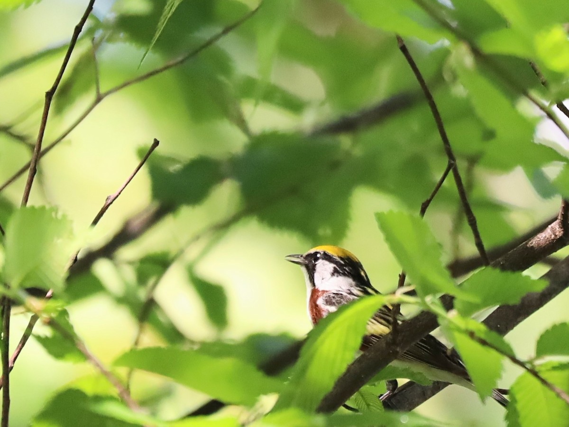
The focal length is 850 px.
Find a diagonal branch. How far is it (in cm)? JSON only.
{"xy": [446, 150], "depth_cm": 40.8}
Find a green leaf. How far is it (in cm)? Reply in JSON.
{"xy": [204, 373], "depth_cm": 32.4}
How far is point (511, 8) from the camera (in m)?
0.320
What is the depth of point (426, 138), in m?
0.542
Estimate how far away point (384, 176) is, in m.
0.538
